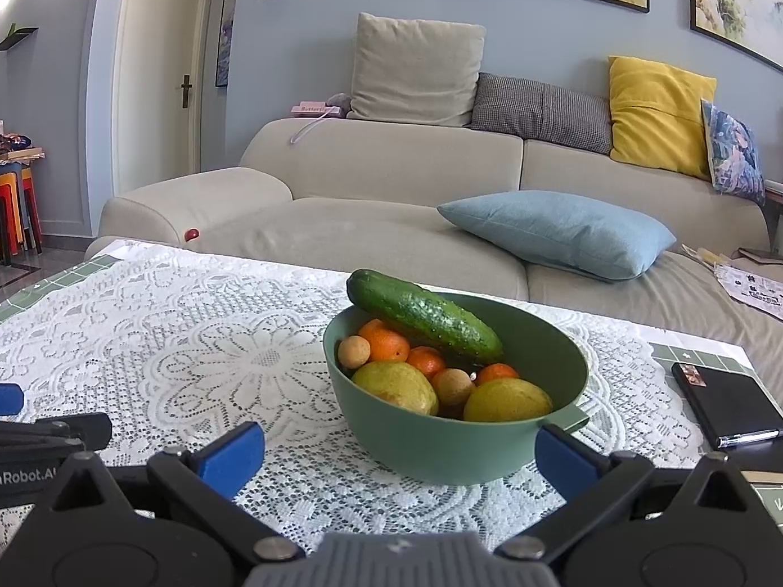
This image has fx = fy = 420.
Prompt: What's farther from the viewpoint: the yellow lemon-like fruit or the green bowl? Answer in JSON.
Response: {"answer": "yellow lemon-like fruit"}

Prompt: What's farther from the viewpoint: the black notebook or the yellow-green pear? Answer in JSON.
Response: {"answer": "black notebook"}

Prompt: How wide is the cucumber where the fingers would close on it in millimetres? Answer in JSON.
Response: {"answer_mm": 37}

